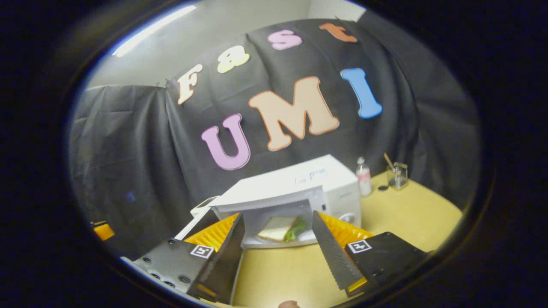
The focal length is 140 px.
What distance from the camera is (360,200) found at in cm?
25.8

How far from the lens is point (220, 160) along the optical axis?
0.741 metres

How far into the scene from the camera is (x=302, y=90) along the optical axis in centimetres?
58.0

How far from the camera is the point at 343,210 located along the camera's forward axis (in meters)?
0.269

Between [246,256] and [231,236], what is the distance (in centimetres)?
43.5

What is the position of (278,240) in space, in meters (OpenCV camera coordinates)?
(0.014, 0.294, 0.353)

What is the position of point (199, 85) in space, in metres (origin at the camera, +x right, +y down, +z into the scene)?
(-0.489, -0.534, 0.681)

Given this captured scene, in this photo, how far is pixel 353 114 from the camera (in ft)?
1.842

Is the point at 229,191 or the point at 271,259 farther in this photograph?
the point at 229,191

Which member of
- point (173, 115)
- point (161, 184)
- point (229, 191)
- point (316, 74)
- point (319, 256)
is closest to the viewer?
point (319, 256)

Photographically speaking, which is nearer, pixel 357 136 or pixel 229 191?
pixel 229 191

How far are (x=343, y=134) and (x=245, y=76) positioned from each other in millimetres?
620

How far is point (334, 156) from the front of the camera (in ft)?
2.050

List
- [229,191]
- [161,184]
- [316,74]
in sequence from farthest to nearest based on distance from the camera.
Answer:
[161,184]
[316,74]
[229,191]

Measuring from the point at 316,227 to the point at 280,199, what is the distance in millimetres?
192

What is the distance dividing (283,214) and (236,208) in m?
0.260

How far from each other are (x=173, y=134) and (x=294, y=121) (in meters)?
0.812

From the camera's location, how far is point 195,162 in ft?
2.563

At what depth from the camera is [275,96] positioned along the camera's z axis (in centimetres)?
61.1

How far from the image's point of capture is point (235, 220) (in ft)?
0.409

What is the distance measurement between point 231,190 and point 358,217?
43.5 centimetres

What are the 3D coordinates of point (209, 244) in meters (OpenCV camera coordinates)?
(-0.051, 0.076, 0.077)

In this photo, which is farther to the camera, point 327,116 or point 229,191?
point 327,116
